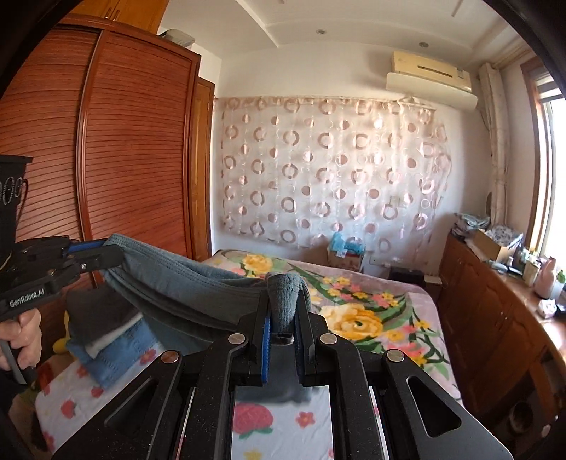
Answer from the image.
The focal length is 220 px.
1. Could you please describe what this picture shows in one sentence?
A black gripper and a hand at the left edge reach into a bedroom, where a grey cloth is held up in front of a bed with floral bedding, with a wooden wardrobe, a patterned curtain and a cluttered wooden counter around it.
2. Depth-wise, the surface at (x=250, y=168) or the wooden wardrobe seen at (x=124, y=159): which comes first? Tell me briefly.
The nearer one is the wooden wardrobe seen at (x=124, y=159).
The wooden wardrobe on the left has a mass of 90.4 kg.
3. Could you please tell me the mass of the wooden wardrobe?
90.4 kg
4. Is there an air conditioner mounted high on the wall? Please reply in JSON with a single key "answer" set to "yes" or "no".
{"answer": "yes"}
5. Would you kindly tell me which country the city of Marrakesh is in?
Marrakesh is in Morocco.
